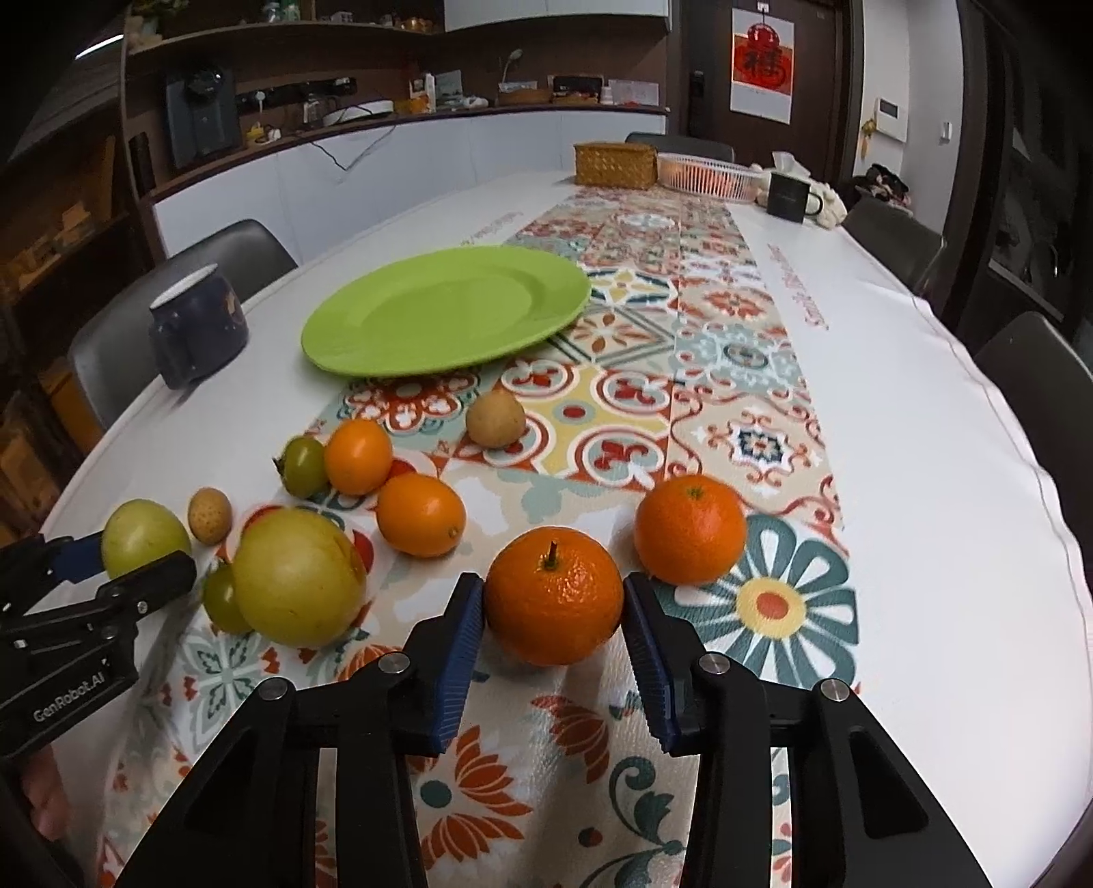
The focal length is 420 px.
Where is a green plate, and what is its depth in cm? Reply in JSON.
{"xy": [461, 307], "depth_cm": 30.1}
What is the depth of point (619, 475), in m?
0.189
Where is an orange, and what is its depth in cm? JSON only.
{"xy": [552, 584], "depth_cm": 10.2}
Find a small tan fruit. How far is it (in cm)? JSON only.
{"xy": [495, 417], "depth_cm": 18.6}
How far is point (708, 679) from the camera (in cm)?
7.0
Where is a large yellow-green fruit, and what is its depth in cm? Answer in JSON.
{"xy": [298, 572], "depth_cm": 11.0}
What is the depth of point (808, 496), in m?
0.177
